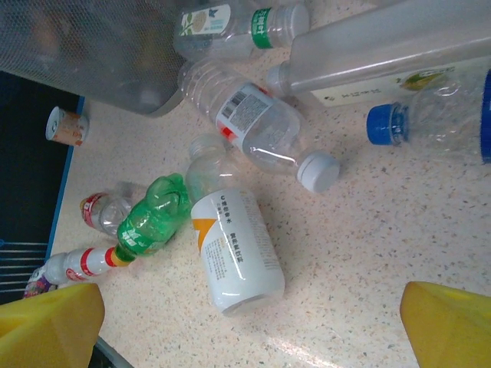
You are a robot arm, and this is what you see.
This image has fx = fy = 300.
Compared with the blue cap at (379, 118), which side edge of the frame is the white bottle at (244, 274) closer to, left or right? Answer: left
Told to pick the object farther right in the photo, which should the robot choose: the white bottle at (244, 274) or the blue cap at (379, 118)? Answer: the blue cap
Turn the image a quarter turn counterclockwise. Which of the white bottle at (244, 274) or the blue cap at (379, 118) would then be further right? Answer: the white bottle
